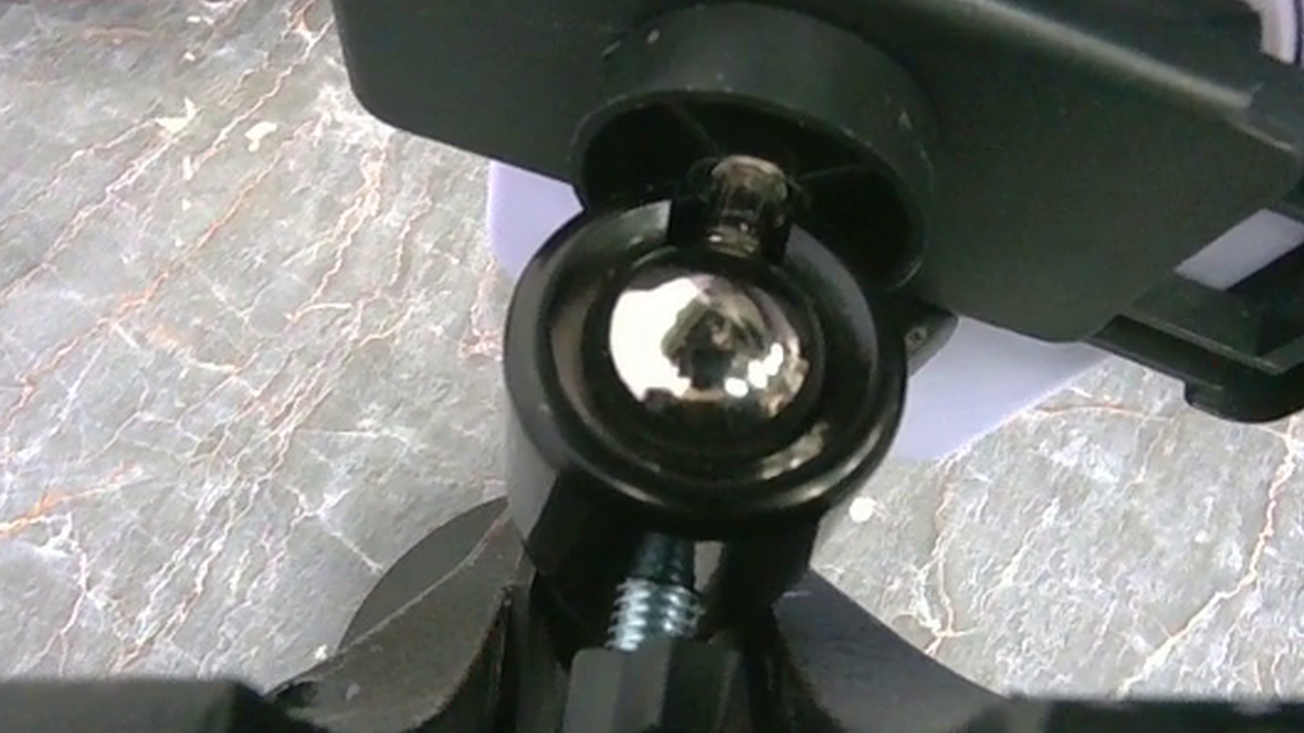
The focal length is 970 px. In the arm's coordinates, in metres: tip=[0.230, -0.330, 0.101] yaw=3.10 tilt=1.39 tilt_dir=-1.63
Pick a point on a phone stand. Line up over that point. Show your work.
Phone stand: at (702, 354)
Going straight down, the gripper lands at: (642, 512)
Gap right in the picture ≈ -0.002 m
Gap up in the picture ≈ -0.019 m (measured parallel to the ground, though from here the point appears above the landing spot)
Picture right, in the arm's axes = (cos(yaw), sin(yaw)) = (cos(3.10), sin(3.10)) = (-0.999, 0.042)
Picture up, in the arm's axes = (-sin(yaw), cos(yaw)) = (-0.042, -0.999)
Move = gap right · picture right + gap up · picture up = -0.002 · (-0.999, 0.042) + (-0.019) · (-0.042, -0.999) = (0.003, 0.019) m
New position = tip + move = (0.230, -0.330) + (0.003, 0.019) = (0.233, -0.311) m
Distance to move = √(0.003² + 0.019²) = 0.019 m
Lined up before moving (within 0.02 m)? 0.019 < 0.02, so yes
